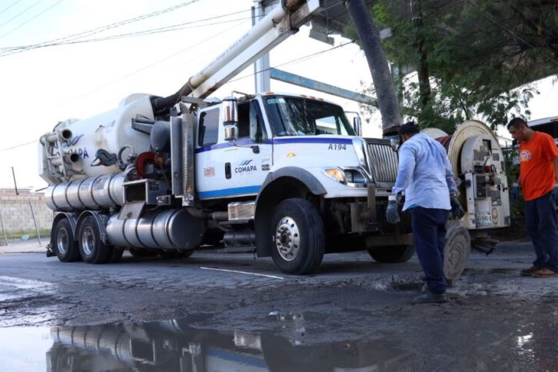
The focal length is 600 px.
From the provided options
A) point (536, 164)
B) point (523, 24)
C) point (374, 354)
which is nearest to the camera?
point (374, 354)

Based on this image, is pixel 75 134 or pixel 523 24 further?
pixel 75 134

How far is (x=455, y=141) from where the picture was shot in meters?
6.89

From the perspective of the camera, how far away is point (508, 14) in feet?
34.8

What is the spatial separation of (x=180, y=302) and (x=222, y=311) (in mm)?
801

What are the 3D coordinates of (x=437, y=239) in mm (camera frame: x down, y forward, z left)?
(492, 5415, -1445)

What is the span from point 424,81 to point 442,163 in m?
6.77

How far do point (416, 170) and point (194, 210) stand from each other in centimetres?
535

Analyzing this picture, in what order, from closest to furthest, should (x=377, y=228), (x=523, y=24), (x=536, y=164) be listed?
(x=536, y=164) → (x=377, y=228) → (x=523, y=24)

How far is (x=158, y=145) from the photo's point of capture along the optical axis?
35.1 feet

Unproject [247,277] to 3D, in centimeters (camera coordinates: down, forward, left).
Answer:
(124, 807, 42)

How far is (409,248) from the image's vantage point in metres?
9.12

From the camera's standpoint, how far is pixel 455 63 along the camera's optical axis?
37.6ft

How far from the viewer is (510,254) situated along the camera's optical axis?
1017cm

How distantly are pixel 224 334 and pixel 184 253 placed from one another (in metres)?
8.31

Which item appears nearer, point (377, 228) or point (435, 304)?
point (435, 304)

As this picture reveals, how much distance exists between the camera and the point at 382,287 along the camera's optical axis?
21.3ft

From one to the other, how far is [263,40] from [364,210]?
17.1ft

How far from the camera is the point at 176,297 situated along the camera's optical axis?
6.56m

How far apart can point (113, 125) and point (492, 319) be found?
9.20 meters

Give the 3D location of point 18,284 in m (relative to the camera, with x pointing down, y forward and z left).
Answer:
(1.38, 8.40, 3.64)

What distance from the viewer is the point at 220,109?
9495 millimetres

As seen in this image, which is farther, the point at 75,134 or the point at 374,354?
the point at 75,134
